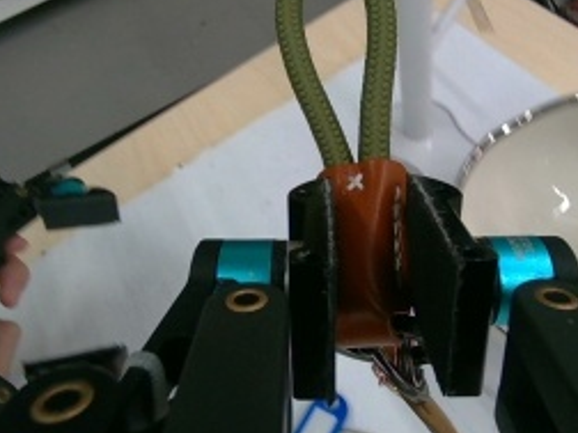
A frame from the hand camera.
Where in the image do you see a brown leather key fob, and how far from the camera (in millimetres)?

(x=361, y=260), 100 mm

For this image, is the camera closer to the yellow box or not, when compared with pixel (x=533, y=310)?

not found

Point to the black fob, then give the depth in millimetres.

black fob not found

